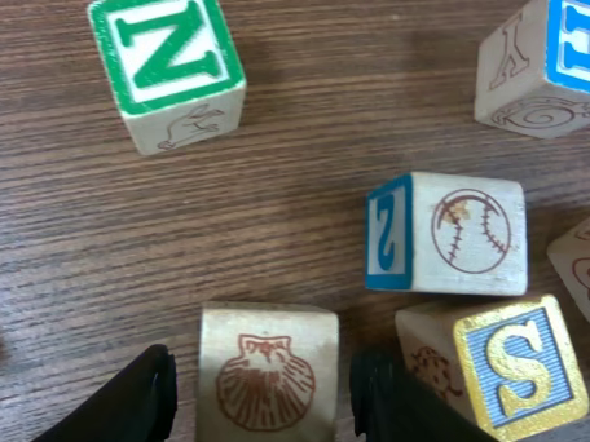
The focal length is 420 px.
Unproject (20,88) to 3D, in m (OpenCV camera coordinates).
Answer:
(-0.083, -0.040, 0.121)

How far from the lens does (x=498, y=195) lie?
0.347 ft

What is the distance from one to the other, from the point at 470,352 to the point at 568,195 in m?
0.082

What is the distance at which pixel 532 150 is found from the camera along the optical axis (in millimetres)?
147

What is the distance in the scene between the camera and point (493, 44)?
13.8 centimetres

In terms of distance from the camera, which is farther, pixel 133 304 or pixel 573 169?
pixel 573 169

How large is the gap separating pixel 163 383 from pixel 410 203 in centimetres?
6.9

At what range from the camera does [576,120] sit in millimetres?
132

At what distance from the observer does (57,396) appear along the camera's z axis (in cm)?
11.2

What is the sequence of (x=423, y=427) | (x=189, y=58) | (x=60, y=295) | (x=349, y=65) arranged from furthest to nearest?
1. (x=349, y=65)
2. (x=60, y=295)
3. (x=189, y=58)
4. (x=423, y=427)

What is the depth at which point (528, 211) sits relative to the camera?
144mm

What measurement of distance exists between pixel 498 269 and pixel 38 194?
0.414ft

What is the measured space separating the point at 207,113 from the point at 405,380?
2.93 inches

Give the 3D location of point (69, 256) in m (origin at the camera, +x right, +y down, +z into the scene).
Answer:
(-0.065, 0.010, 0.117)

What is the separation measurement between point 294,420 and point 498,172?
0.341 feet

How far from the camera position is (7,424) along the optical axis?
10.8 centimetres

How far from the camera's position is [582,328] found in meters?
0.142

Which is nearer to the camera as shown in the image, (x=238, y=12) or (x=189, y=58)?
(x=189, y=58)

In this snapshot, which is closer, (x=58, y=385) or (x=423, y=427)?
(x=423, y=427)

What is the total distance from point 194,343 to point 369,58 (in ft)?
0.343

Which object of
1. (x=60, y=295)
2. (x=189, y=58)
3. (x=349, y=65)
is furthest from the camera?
(x=349, y=65)

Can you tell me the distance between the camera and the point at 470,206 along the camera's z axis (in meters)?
0.104

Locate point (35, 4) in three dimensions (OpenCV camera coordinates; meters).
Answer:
(-0.081, -0.068, 0.125)
